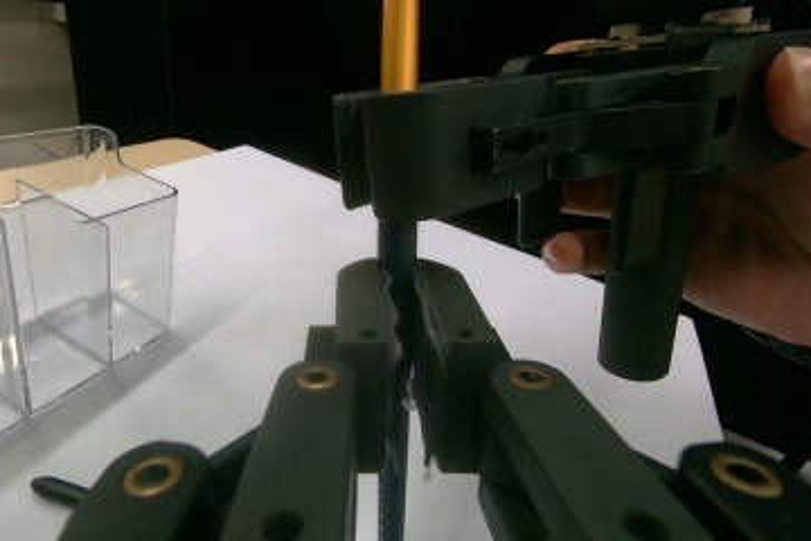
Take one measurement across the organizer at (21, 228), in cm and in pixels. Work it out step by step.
Actual size ≈ 12.2 cm
Edges: (24, 134), (24, 418)
Apparent size = 418 - 134 = 284 px
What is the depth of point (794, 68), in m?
0.110
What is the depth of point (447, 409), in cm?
6.4
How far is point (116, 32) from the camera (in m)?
1.090
